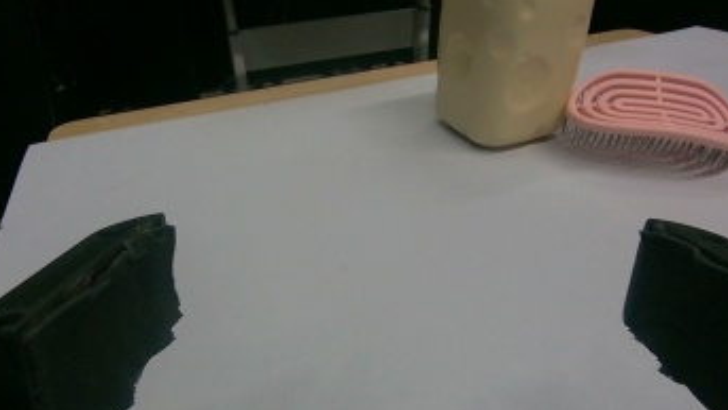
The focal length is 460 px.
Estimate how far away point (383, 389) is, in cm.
18.2
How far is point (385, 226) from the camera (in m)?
0.27
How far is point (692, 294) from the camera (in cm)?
7.3
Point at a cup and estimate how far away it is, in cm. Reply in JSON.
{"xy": [514, 9], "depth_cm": 28.3}
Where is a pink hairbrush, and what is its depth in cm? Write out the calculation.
Pixel: (642, 115)
Endpoints: (677, 167), (693, 79)
Size in pixels = sqrt((693 - 677)^2 + (167 - 79)^2) = 89 px
True size ≈ 6.5 cm
Depth = focal length * true size / size in pixels = 460 * 6.5 / 89 = 33.6 cm
